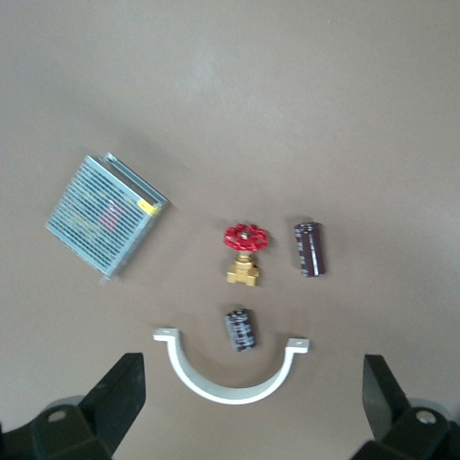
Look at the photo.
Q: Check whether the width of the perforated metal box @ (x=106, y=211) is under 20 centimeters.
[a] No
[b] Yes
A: b
